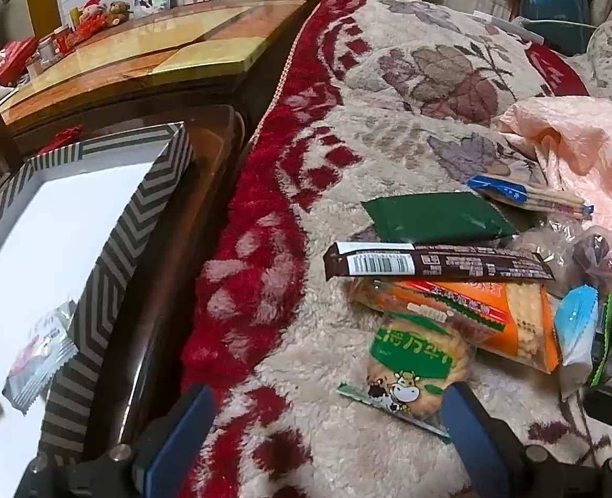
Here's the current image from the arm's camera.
Say which is nearer to the lens: the brown bar near (436,262) or the dark green pouch near (431,216).
Answer:
The brown bar.
What's the depth to the orange cracker pack near (479,314)?
Answer:
13.3 centimeters.
Is the green cookie pack near (411,362) less than 6 centimeters from the camera? Reply YES or NO.
Answer:
NO.
Which has the lower depth value, the zigzag-edged box near (132,229) or the yellow-topped table near (163,61)?
Answer:
The zigzag-edged box.
In this picture, how far from the camera is the flowered blanket near (384,467)?
Answer:
12.7 centimeters.
Estimate the distance from the camera to the surface at (165,110).
Answer:
50.1 centimeters.
